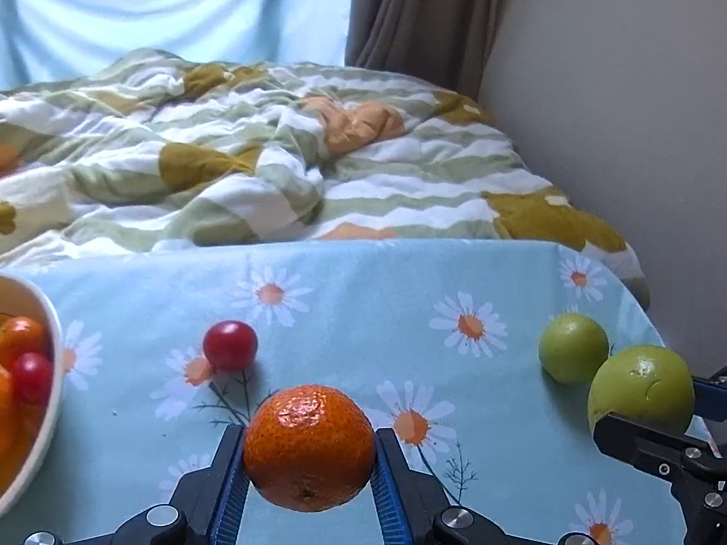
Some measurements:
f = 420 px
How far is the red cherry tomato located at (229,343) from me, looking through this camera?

0.240 m

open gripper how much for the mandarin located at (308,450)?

0.035 m

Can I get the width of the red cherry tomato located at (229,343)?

0.032 m

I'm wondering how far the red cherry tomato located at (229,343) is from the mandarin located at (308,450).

0.147 m

